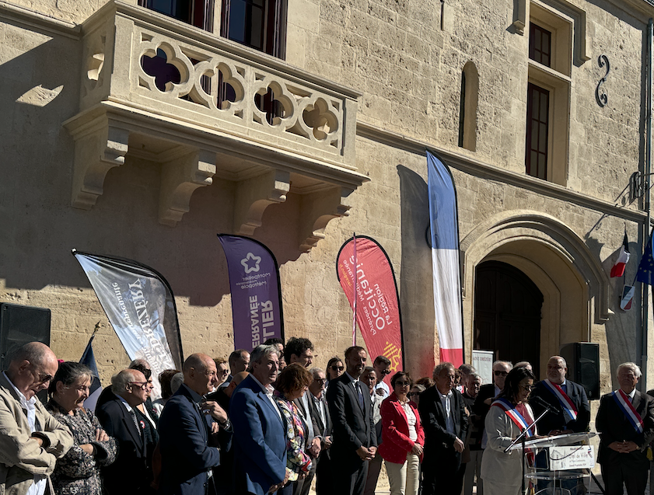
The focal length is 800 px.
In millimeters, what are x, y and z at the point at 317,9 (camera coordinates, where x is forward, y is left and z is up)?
(10784, 125, 3100)

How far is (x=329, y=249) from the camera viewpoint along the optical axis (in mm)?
10464

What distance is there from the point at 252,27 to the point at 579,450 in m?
7.01

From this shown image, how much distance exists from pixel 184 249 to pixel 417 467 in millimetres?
3624

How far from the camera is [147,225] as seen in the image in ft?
29.0

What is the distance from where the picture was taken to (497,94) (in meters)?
13.3

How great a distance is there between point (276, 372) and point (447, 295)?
657 cm

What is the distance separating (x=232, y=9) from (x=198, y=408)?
702cm

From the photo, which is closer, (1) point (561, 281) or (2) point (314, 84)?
(2) point (314, 84)

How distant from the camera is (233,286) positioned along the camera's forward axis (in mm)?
8767

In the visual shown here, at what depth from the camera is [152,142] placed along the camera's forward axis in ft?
27.8

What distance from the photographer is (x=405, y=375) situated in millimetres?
7455

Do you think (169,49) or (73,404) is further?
(169,49)

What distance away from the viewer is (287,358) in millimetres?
6394

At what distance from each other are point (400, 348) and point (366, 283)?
94 cm

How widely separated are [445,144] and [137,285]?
584cm

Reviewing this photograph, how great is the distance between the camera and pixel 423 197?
38.2 ft

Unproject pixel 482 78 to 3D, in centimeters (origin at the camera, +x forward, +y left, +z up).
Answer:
(1303, -246, 266)

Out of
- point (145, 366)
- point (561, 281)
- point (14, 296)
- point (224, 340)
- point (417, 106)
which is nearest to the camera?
point (145, 366)

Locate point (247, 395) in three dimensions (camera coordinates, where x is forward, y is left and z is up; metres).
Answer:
(4.87, 0.49, -0.91)

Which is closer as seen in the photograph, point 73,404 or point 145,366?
point 73,404

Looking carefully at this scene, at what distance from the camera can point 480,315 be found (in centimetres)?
1383

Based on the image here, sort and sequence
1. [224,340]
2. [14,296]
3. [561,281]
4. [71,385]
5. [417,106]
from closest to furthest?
[71,385]
[14,296]
[224,340]
[417,106]
[561,281]
